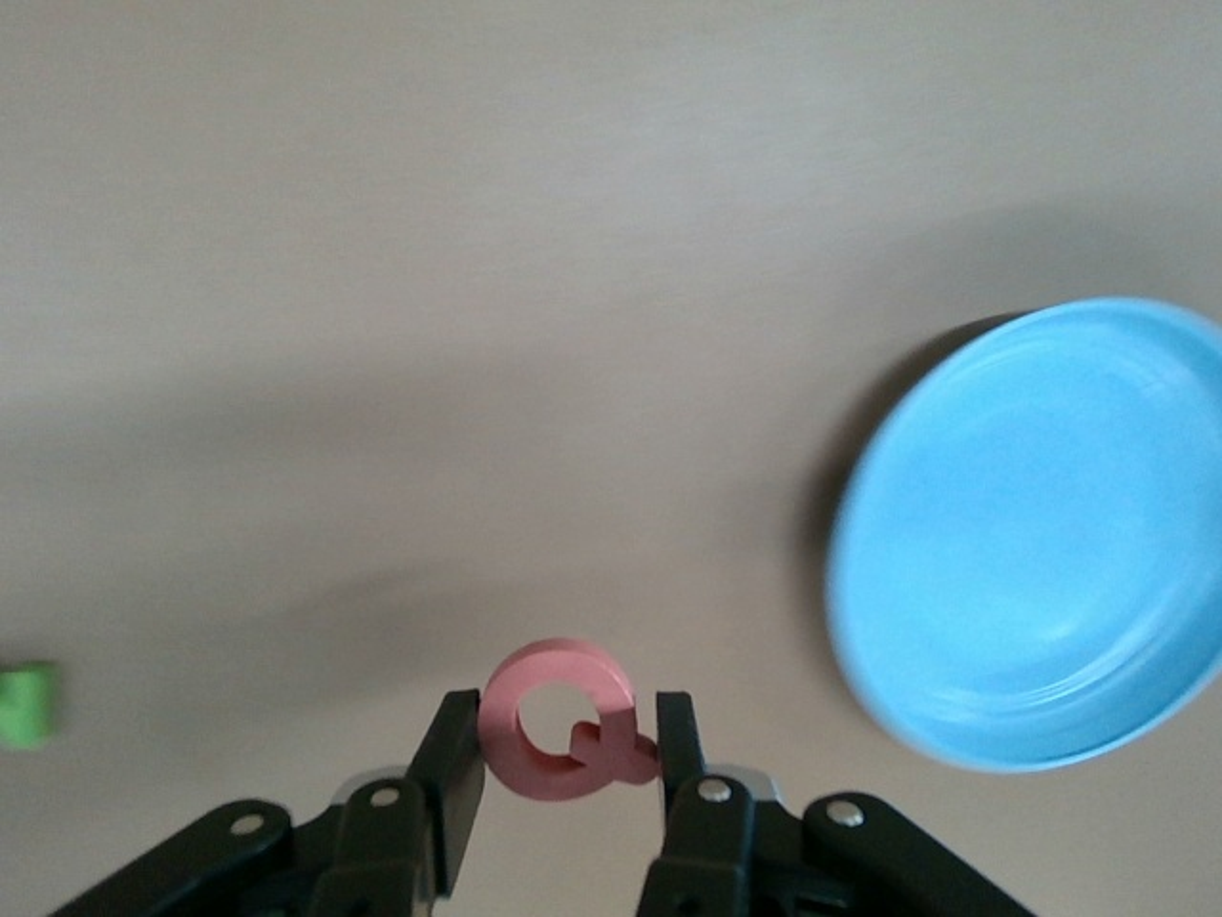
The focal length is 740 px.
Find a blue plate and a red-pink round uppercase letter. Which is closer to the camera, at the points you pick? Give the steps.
Blue plate: at (1024, 564), depth: about 31.6 cm
Red-pink round uppercase letter: at (608, 753), depth: about 14.9 cm
Compare the depths: 14.9 < 31.6
Closer to the camera: red-pink round uppercase letter
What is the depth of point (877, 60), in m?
0.265
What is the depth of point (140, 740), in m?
0.278
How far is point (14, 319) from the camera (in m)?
0.240
